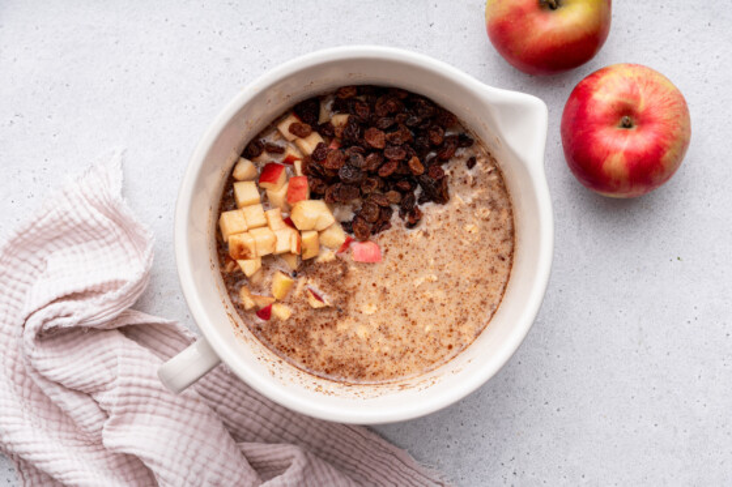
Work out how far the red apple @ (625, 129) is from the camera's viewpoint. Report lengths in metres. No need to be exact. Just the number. 0.59
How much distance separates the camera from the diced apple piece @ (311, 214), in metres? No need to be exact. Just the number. 0.57
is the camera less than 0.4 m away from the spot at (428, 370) Nope
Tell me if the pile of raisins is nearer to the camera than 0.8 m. Yep
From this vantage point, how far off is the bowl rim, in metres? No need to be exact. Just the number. 0.53
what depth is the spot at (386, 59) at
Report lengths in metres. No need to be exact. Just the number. 0.54
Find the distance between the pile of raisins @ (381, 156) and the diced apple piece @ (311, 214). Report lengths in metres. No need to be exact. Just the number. 0.05
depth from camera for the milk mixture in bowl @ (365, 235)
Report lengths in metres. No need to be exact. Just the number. 0.58
